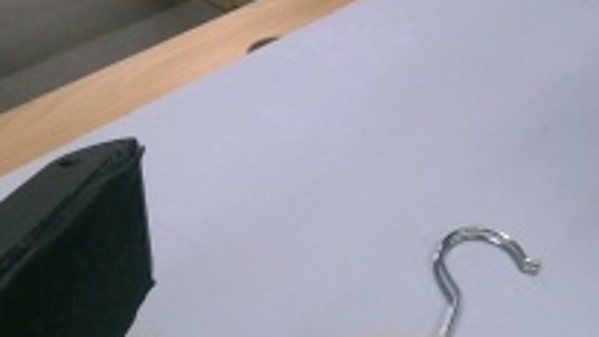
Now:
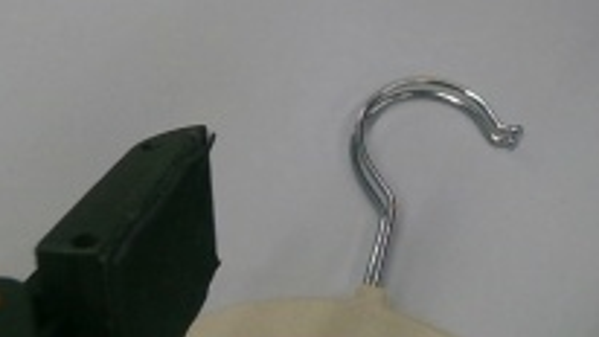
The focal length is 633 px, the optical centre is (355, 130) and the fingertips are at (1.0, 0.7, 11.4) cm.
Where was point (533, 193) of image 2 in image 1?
[547, 301]
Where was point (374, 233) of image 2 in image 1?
[445, 312]
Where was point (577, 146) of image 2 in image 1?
[578, 278]
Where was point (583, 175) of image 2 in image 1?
[580, 295]
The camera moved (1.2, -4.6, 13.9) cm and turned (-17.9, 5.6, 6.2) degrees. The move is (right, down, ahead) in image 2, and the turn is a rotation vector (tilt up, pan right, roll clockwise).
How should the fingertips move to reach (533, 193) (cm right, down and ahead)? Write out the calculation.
In image 1: (547, 301)
Lens distortion: small
Corrected for the turn = (547, 301) rotated by (17.9, -5.6, -6.2) degrees = (482, 81)
Parallax in y = 81 − 193 = -112 px
Pixels from centre = 81 − 130 = -49 px
Depth = (focal length × move down − pixels from centre × move ahead) / parallax = (633 × (-4.6) − (-49) × 13.9) / (-112) = (-2911.8 − (-681.1)) / (-112) = -2230.7 / (-112) = 19.9 cm
Right of the camera = (x − centre x) × depth / focal length = (533 − 355) × 19.9 / 633 = 5.6 cm
Down from the camera = (y − centre y) × depth / focal length = (193 − 130) × 19.9 / 633 = 2.0 cm
Offset = (right, down, depth) − fingertips = (5.6, 2.0, 19.9) − (1.0, 0.7, 11.4) = (4.6, 1.3, 8.5) cm
Between the fingers? no
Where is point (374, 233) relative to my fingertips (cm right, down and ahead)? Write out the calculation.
In image 1: (445, 312)
Lens distortion: small
Corrected for the turn = (445, 312) rotated by (17.9, -5.6, -6.2) degrees = (388, 102)
Parallax in y = 102 − 233 = -131 px
Pixels from centre = 102 − 130 = -28 px
Depth = (focal length × move down − pixels from centre × move ahead) / parallax = (633 × (-4.6) − (-28) × 13.9) / (-131) = (-2911.8 − (-389.2)) / (-131) = -2522.6 / (-131) = 19.3 cm
Right of the camera = (x − centre x) × depth / focal length = (374 − 355) × 19.3 / 633 = 0.6 cm
Down from the camera = (y − centre y) × depth / focal length = (233 − 130) × 19.3 / 633 = 3.1 cm
Offset = (right, down, depth) − fingertips = (0.6, 3.1, 19.3) − (1.0, 0.7, 11.4) = (-0.4, 2.4, 7.9) cm
Between the fingers? no
